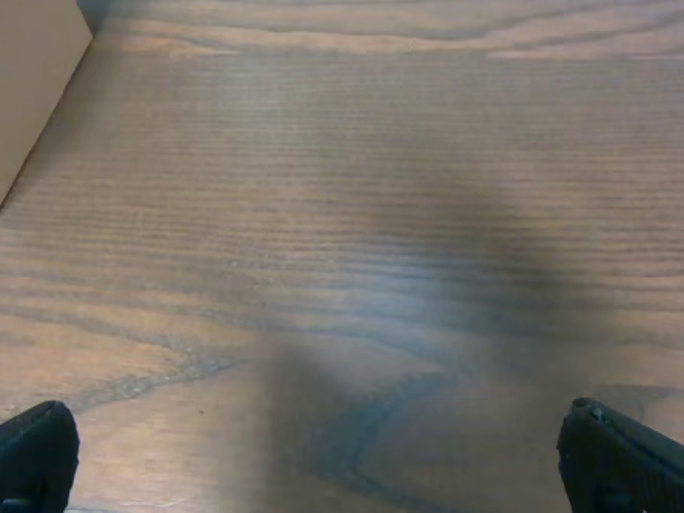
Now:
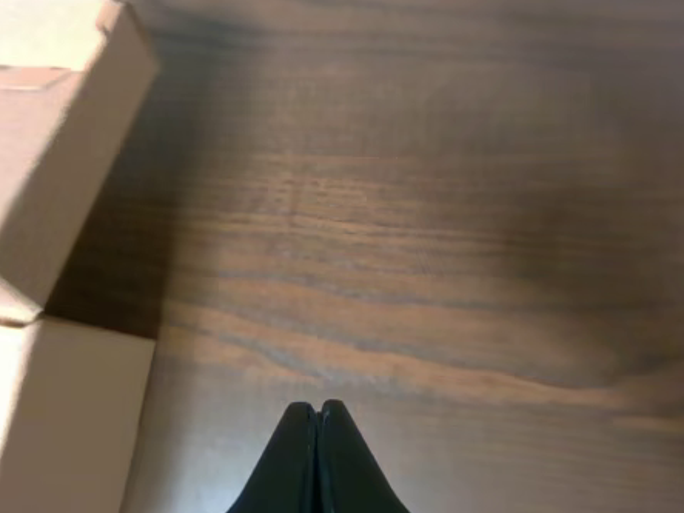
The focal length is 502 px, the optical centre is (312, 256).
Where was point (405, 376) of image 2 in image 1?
[313, 43]
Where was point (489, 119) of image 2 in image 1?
out of view
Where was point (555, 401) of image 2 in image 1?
[438, 47]
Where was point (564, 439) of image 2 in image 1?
[447, 68]
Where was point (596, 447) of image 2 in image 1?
[474, 70]
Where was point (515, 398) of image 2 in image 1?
[405, 48]
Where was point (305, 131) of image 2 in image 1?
out of view
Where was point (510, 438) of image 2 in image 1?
[403, 70]
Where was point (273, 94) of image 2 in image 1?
out of view
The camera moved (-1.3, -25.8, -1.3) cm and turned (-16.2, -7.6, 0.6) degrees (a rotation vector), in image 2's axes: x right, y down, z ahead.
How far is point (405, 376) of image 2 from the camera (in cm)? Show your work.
Match in image 1: (313, 43)
Lens distortion: small
Without the rotation = (313, 43) rotated by (16.2, 7.6, -0.6) degrees = (384, -157)
Disparity in y = -157 - 376 = -533 px
Pixels from centre = -157 - 256 = -413 px
Depth = (focal length · move down - pixels from centre · move ahead) / disparity = (502 · (-25.8) - (-413) · (-1.3)) / (-533) = (-12951.6 - 536.9) / (-533) = -13488.5 / (-533) = 25.3 cm
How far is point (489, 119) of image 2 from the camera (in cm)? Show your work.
Match in image 1: out of view, so can't triangulate
Estimated depth ≈ 27.5 cm
